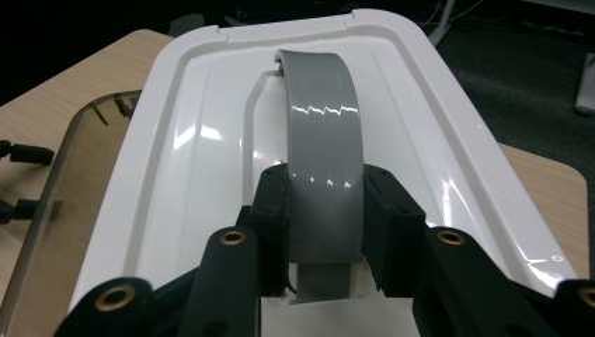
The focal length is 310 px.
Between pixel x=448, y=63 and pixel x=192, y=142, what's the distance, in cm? Somewhere around 176.9 centimeters.
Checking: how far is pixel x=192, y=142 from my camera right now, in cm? Looks like 15.9 centimeters.
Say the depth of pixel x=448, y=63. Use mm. 1609 millimeters, roughly.
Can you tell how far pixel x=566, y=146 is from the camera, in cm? Looks like 123.8 centimeters.
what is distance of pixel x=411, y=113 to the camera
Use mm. That's 155 millimeters.
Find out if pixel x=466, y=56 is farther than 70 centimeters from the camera Yes.
